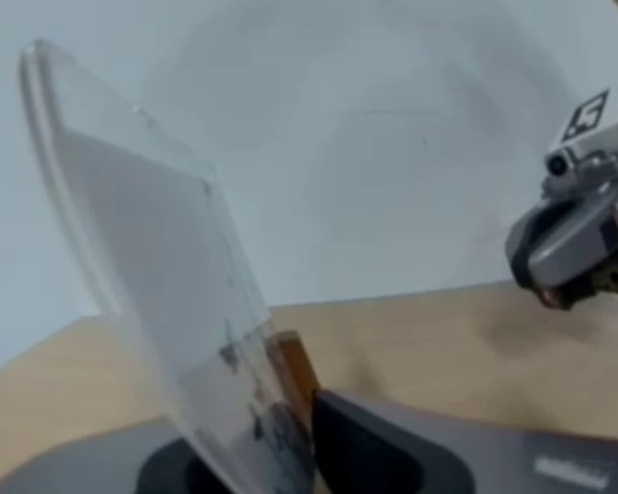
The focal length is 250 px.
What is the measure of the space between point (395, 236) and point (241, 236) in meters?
0.244

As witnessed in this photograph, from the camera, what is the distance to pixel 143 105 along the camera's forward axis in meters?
0.344

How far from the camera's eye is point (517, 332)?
0.238 meters

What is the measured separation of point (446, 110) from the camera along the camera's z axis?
0.378m

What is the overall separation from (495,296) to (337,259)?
0.246m

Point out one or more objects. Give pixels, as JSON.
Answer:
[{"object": "clear plastic sheet", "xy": [160, 293]}]

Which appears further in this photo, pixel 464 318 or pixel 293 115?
pixel 293 115

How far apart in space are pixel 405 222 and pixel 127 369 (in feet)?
1.433

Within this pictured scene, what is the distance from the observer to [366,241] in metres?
0.402

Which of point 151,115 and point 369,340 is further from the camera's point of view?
point 151,115

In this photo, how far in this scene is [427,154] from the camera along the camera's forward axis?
0.388 m

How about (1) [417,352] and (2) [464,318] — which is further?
(2) [464,318]

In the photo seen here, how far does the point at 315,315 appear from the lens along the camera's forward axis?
354 mm

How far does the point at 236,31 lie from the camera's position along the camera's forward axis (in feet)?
1.106

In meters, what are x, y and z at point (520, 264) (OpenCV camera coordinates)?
(0.124, 0.008, 0.128)

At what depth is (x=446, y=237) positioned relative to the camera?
411 millimetres

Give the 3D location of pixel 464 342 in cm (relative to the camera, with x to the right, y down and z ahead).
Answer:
(16.7, 9.9, 24.1)

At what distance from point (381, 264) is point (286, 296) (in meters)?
0.162
